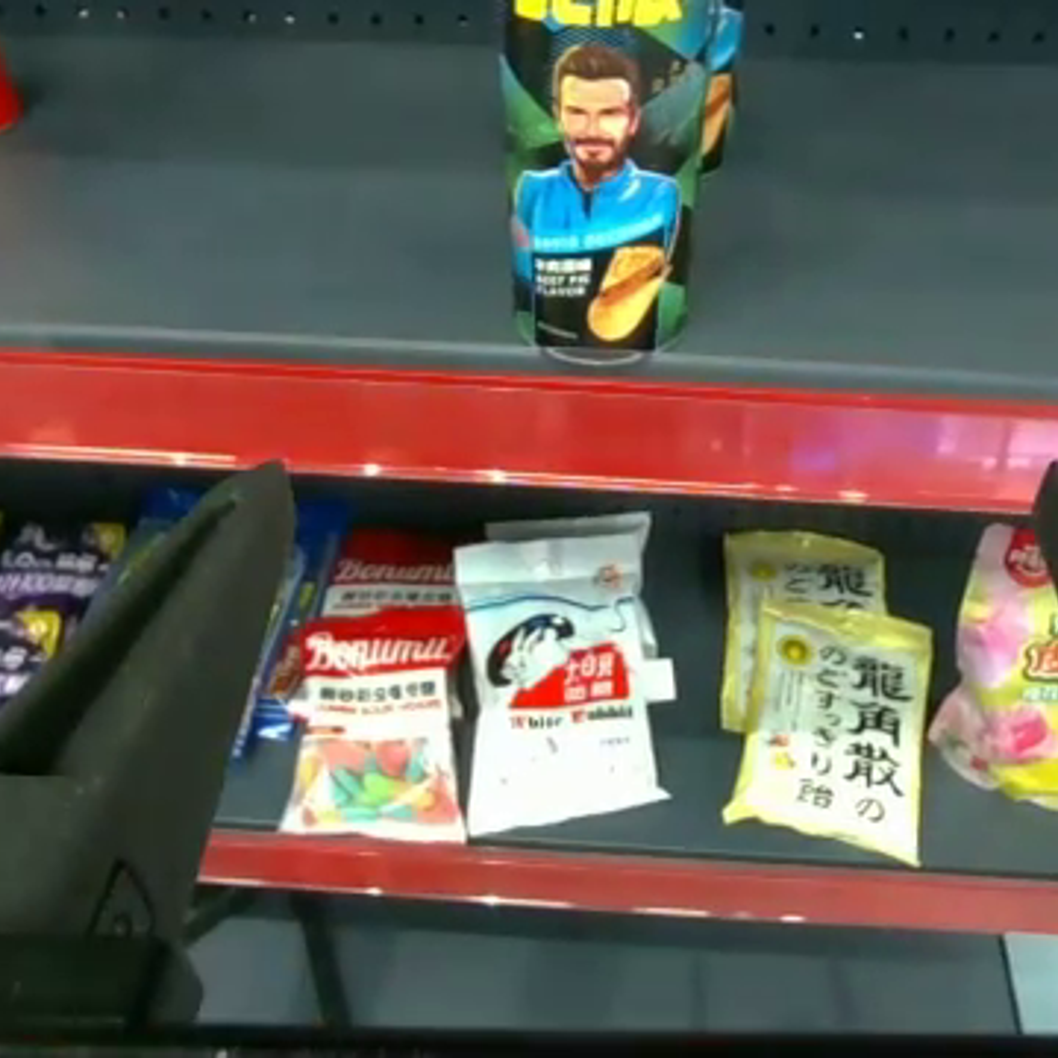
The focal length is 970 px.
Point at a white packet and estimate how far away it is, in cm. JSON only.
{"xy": [565, 768], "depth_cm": 68.7}
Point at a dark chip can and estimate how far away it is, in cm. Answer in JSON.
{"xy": [603, 57], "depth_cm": 27.0}
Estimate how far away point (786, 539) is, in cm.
83.5
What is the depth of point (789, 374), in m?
0.349
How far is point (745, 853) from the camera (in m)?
0.665
